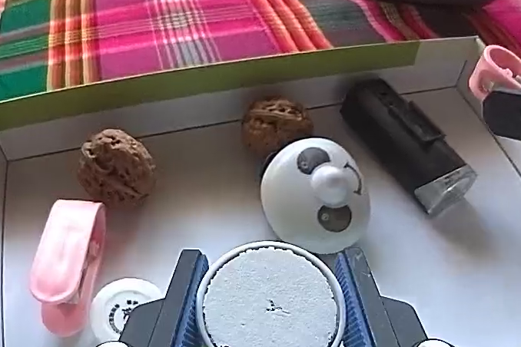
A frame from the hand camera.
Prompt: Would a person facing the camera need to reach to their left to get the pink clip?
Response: yes

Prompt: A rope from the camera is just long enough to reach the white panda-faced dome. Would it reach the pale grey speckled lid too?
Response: yes

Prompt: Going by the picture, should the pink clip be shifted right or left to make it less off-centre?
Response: left

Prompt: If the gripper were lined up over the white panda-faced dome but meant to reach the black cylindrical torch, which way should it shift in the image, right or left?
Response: right

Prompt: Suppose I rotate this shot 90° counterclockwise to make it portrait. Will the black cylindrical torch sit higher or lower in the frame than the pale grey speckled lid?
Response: higher

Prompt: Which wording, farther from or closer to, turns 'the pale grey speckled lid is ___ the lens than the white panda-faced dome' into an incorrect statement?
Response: farther from

